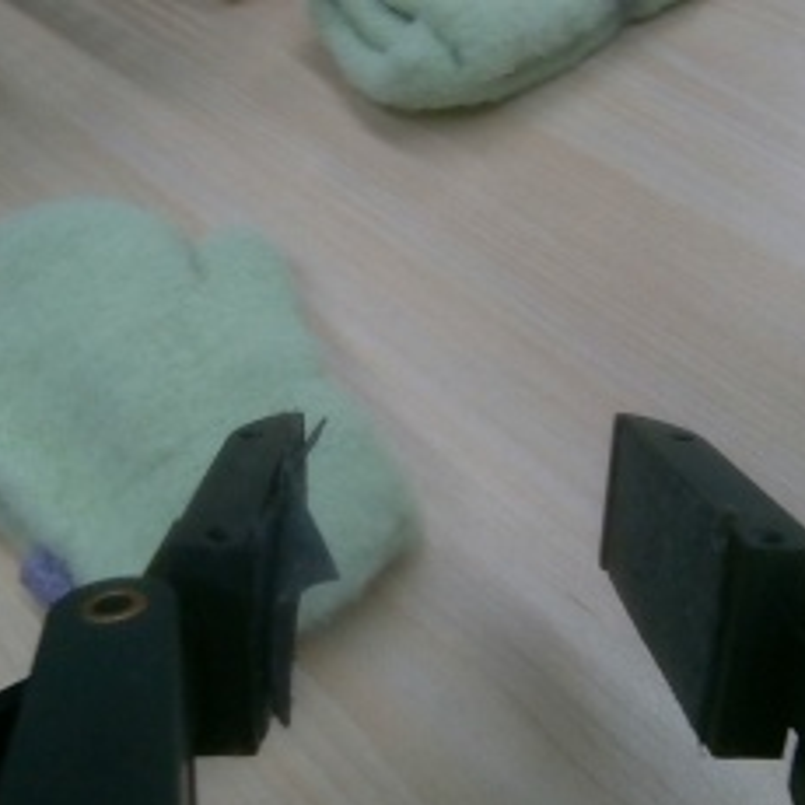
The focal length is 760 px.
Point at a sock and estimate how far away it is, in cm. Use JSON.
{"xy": [96, 341], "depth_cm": 14.6}
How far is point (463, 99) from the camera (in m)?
0.198
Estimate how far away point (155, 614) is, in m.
0.065
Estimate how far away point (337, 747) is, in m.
0.131
